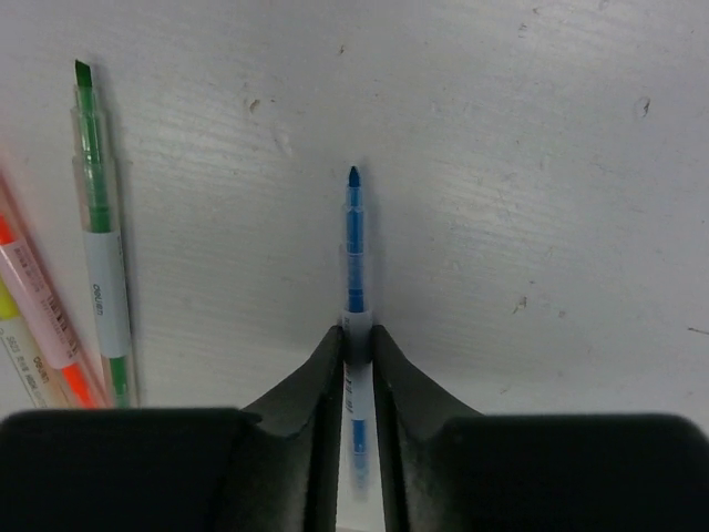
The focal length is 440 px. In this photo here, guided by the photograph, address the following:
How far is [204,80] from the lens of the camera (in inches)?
4.36

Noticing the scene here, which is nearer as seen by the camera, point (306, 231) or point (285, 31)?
point (285, 31)

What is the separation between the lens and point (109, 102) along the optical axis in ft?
0.374

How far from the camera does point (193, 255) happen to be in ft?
0.448

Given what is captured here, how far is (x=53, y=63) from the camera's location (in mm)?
110

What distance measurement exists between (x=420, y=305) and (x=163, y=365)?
0.097 meters

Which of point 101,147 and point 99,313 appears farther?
point 99,313

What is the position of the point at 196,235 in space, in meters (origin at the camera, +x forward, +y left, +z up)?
(0.133, 0.051, 0.011)

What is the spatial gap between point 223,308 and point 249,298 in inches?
0.42

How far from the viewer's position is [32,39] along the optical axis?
107 mm

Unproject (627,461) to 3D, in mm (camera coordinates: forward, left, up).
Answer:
(31, -19, -14)

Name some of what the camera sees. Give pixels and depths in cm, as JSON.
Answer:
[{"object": "orange pen", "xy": [38, 321], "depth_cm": 14.4}, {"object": "green pen", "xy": [99, 245], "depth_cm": 13.1}]

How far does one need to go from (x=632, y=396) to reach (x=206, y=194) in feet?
0.540

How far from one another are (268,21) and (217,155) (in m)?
0.037

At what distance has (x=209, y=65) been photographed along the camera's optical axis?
0.109 metres

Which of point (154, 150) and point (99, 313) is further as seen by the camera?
point (99, 313)

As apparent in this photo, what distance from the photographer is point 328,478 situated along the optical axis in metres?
0.088

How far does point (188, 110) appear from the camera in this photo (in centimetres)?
11.5
